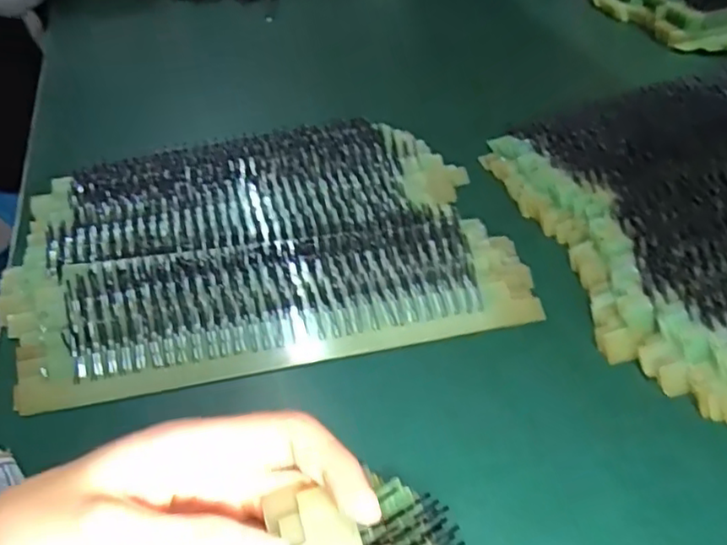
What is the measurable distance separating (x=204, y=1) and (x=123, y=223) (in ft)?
1.824

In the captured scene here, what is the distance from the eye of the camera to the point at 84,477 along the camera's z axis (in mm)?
192

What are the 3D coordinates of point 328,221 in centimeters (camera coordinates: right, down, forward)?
(-2.5, -3.7, 46.4)

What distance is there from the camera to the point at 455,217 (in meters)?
0.457

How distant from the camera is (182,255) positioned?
426 millimetres

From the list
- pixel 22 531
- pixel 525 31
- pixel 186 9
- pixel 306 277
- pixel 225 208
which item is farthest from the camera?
pixel 525 31

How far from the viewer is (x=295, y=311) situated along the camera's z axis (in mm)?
404

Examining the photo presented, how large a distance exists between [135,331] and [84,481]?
211mm

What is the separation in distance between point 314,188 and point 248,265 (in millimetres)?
98

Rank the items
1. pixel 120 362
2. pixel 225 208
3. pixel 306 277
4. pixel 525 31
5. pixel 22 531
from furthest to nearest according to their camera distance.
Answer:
pixel 525 31
pixel 225 208
pixel 306 277
pixel 120 362
pixel 22 531

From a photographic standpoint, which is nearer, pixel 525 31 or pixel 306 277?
pixel 306 277

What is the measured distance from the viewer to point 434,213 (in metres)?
0.456

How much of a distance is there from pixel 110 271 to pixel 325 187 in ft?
0.553

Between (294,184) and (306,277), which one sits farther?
(294,184)

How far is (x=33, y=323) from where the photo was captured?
404 millimetres

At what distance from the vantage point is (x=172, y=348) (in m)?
0.389

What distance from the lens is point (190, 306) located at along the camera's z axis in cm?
40.4

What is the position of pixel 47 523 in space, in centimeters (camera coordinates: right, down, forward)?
(-9.1, 7.3, 18.4)

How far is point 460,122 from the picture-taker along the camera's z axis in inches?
62.74

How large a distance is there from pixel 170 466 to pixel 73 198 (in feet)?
1.169

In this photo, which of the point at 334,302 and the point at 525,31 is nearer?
the point at 334,302

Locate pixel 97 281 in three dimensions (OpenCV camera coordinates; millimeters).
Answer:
(-171, 6, 410)

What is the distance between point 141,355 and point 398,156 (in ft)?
0.841
